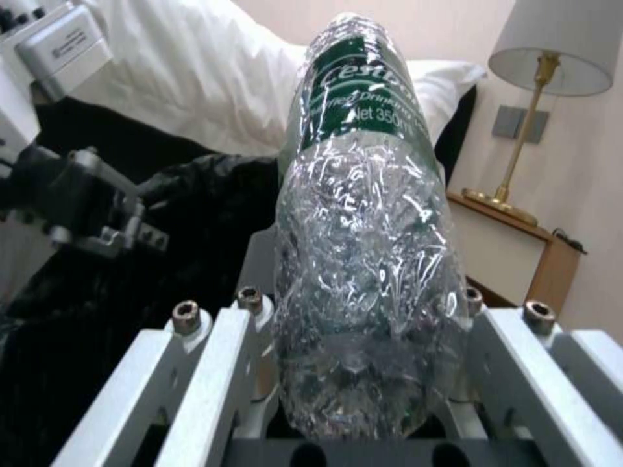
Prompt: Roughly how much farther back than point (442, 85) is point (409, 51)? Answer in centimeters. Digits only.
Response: 32.7

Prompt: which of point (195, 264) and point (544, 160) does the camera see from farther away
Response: point (544, 160)

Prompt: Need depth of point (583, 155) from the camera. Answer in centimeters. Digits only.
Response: 106.2

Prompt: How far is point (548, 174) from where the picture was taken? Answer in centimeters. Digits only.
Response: 113.1

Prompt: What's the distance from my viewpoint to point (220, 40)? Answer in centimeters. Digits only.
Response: 64.0

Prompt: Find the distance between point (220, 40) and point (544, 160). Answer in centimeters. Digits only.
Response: 115.7

